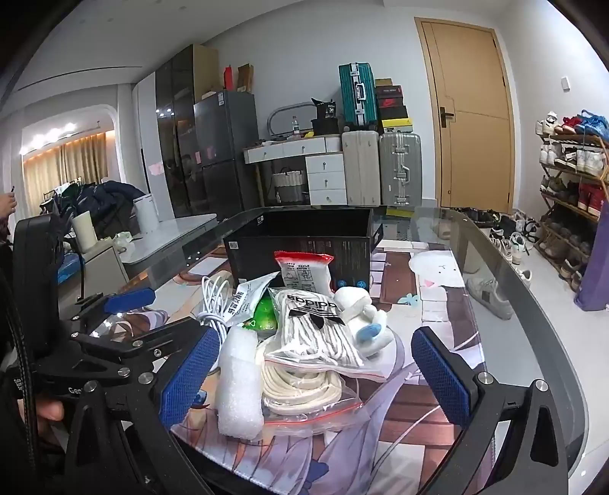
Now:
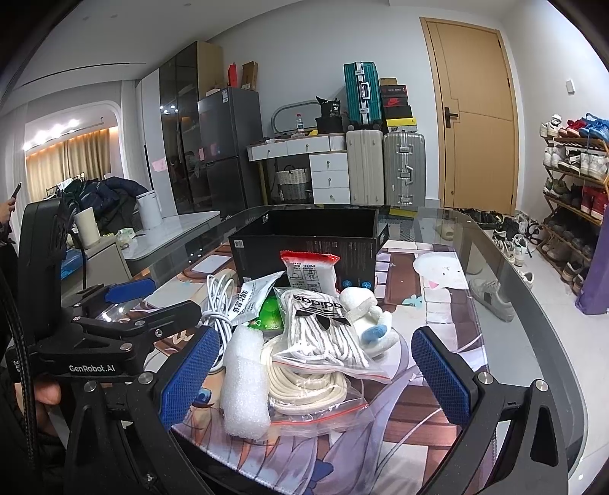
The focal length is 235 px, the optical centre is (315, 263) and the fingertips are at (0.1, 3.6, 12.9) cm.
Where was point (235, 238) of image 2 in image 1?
[230, 240]
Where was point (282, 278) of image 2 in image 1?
[277, 279]
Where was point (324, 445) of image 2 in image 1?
[319, 445]
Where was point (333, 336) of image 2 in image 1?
[327, 336]
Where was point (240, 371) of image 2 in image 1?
[234, 371]
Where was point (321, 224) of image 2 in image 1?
[315, 224]
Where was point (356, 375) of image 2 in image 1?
[350, 374]
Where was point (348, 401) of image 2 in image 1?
[343, 400]
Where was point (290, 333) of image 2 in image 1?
[284, 333]
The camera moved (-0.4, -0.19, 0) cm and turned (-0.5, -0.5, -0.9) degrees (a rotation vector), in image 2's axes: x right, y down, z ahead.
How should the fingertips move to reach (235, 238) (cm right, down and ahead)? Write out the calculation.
Match in image 1: (230, 240)
Lens distortion: small
With the camera's turn undone = (230, 240) rotated by (0.5, 0.5, 0.9) degrees = (233, 237)
Parallax in x = 233 - 235 = -2 px, too small to triangulate
Depth by eye ≈ 27.2 cm
Right of the camera ≈ -9.8 cm
Down from the camera ≈ -3.0 cm
From the fingertips = (right, down, depth) - fingertips = (-9.8, -3.0, 27.2) - (0.1, 3.6, 12.9) = (-9.9, -6.6, 14.3) cm
Would closing now pinch that exact spot? no
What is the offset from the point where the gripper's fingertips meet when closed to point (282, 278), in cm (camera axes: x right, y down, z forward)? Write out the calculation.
Match in image 1: (277, 279)
Lens distortion: small
With the camera's turn undone = (277, 279) rotated by (0.5, 0.5, 0.9) degrees = (279, 276)
Parallax in x = 279 - 282 = -3 px, too small to triangulate
Depth by eye ≈ 26.5 cm
Right of the camera = (x - centre x) × depth / focal length = (282 - 315) × 26.5 / 235 = -3.7 cm
Down from the camera = (y - centre y) × depth / focal length = (278 - 263) × 26.5 / 235 = 1.7 cm
From the fingertips = (right, down, depth) - fingertips = (-3.7, 1.7, 26.5) - (0.1, 3.6, 12.9) = (-3.8, -1.9, 13.6) cm
Would closing now pinch that exact spot? no
